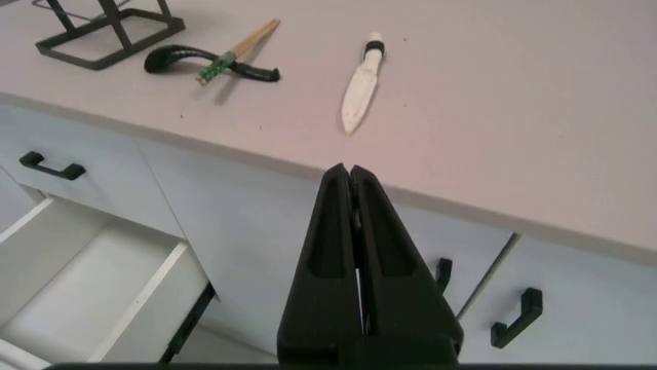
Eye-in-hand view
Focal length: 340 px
[request] From the point at x=395, y=99, how far is the point at x=295, y=17 (m)?
[reply] My estimate is 0.283 meters.
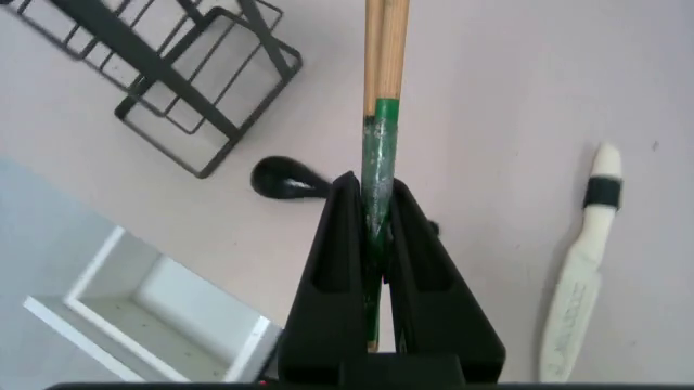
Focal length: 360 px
[request] From the point at x=574, y=186, how far is the point at x=200, y=303 (m)?
[reply] My estimate is 0.670 meters.
